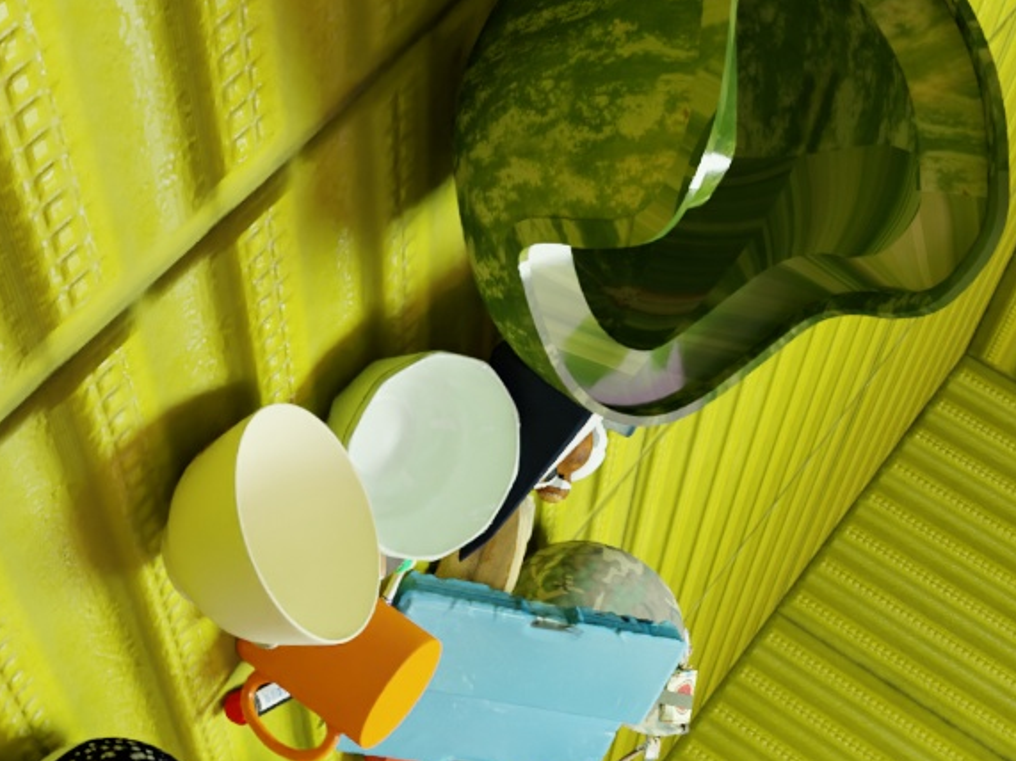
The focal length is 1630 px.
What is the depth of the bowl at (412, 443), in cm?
90.2
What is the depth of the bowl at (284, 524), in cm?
79.1
